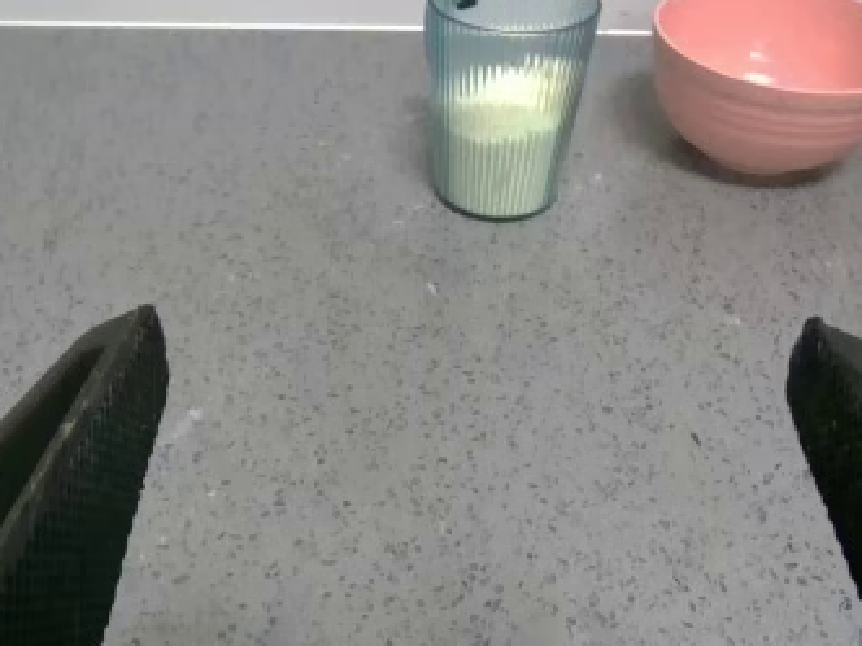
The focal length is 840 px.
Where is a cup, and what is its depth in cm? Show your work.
Position in the image: (512, 71)
Endpoints: (432, 93), (580, 93)
Size in the image = 580 - 432 = 148 px
Real size ≈ 7.3 cm
Depth = focal length * real size / size in the image = 840 * 7.3 / 148 = 41.4 cm
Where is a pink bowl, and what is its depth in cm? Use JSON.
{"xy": [790, 66], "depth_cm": 51.5}
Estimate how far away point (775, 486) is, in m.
0.332
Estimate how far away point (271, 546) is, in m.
0.312
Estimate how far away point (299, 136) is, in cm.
52.2
